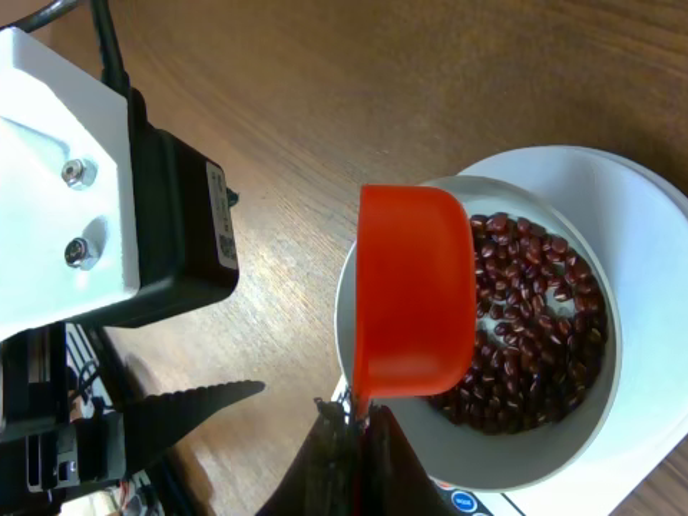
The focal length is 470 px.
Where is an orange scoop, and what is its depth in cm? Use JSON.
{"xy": [414, 242], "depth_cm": 9.9}
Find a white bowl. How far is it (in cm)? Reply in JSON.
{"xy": [485, 463], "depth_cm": 18.4}
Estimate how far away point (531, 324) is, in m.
0.198
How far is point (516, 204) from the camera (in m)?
0.194
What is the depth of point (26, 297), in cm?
11.1
